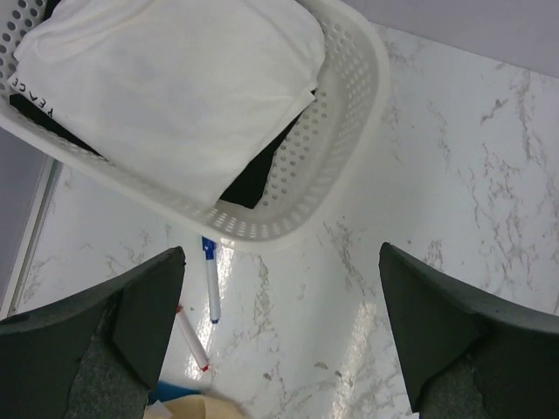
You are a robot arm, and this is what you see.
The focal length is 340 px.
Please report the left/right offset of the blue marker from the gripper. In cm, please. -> Left: 7.7 cm.
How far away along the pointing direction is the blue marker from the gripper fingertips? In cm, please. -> About 10.6 cm.
